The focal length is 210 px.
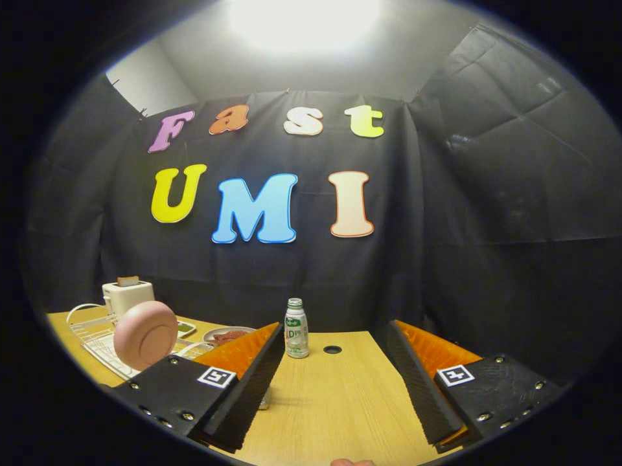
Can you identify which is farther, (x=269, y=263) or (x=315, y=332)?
(x=269, y=263)

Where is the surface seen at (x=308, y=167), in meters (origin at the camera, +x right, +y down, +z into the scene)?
(-0.015, -0.309, 0.834)

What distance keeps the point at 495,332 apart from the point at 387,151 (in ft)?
2.960

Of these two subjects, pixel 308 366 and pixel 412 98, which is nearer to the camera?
pixel 308 366

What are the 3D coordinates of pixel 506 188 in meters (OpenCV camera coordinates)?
(0.536, -0.157, 0.392)

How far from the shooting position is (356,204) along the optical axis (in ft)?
2.607

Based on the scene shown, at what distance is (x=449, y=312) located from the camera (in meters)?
0.565

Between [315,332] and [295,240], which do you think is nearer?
[315,332]

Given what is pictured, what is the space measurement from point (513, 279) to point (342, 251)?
0.582 m

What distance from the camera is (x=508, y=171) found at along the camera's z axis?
37.3 cm

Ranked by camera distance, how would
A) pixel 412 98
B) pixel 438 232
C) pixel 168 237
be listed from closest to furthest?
pixel 438 232, pixel 168 237, pixel 412 98

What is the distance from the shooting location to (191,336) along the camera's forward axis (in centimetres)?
51.2

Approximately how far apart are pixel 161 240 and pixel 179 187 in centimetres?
27.9

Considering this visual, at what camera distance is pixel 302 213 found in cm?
78.9

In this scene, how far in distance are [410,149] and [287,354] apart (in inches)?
39.85

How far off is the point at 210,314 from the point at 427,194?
1.020 meters

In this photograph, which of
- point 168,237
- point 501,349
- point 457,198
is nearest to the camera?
point 501,349

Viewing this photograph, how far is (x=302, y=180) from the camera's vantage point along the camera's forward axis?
2.691 ft

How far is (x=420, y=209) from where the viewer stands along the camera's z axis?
2.520ft

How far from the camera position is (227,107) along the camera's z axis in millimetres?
925

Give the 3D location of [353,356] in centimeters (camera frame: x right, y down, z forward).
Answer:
(9.6, 35.3, 43.8)

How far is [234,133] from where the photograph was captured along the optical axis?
0.879 metres

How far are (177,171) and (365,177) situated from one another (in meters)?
0.871
